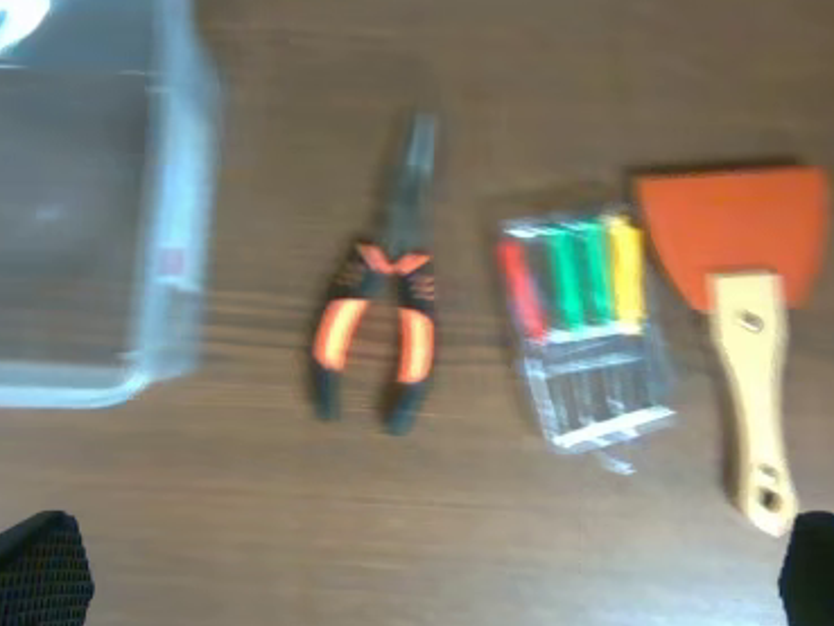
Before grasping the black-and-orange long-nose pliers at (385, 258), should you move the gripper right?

No

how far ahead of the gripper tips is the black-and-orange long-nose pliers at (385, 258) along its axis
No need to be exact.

28 centimeters.

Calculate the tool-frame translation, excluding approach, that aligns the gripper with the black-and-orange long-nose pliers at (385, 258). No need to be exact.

Left 2 centimeters, down 8 centimeters.

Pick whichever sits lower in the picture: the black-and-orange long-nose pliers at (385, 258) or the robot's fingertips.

The robot's fingertips.

